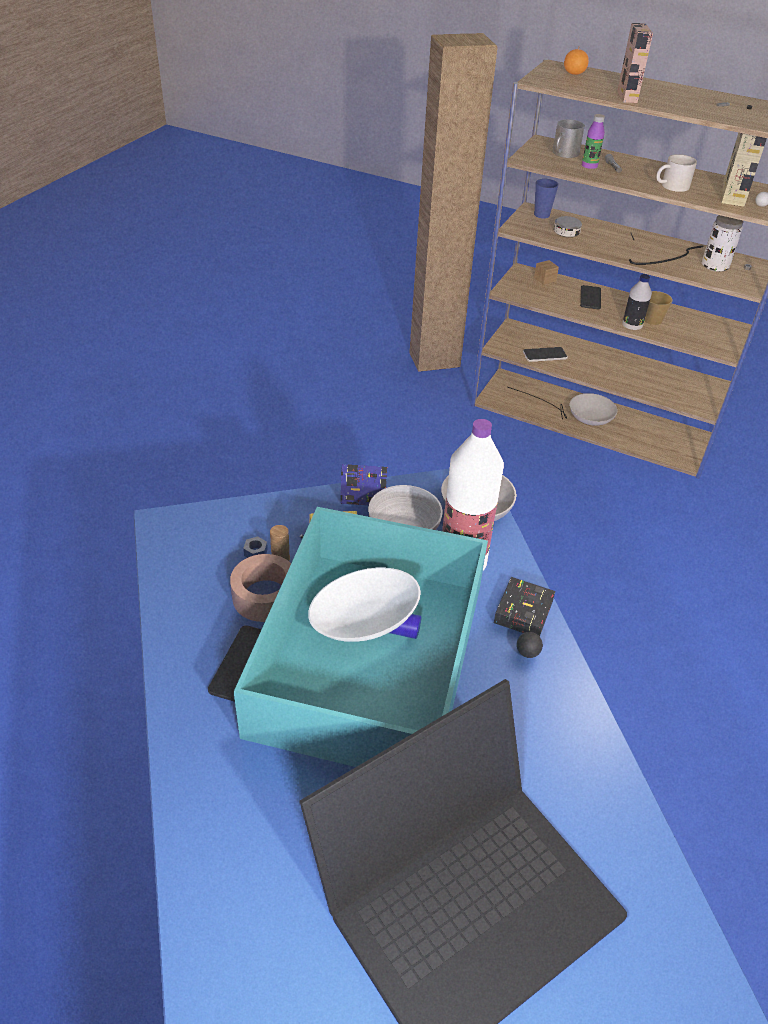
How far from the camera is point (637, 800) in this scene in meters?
1.281

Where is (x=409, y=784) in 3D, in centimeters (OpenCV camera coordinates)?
(3.3, 35.1, 113.7)

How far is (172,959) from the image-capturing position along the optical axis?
1.099 metres

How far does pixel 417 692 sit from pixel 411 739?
286 millimetres

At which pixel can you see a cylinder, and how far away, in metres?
[280, 541], 1.549 metres

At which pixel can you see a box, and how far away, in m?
(524, 606), 1.505 m

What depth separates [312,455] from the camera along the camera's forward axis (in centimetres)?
303.3

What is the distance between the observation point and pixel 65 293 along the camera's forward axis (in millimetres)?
3750

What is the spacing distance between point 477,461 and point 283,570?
0.385 m

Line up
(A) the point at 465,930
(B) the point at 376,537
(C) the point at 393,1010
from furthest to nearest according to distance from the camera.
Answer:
(B) the point at 376,537 → (A) the point at 465,930 → (C) the point at 393,1010

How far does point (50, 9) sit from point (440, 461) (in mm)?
3052

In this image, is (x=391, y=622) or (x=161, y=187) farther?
(x=161, y=187)

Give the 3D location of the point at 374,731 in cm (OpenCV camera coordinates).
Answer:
(-1.3, 30.5, 122.8)

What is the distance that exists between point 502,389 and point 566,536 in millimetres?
779

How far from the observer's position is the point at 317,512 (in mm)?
1523

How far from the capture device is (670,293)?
3.950 metres

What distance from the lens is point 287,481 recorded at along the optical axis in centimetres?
293.0

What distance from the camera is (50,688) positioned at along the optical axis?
7.556 ft

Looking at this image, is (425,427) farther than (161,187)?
No
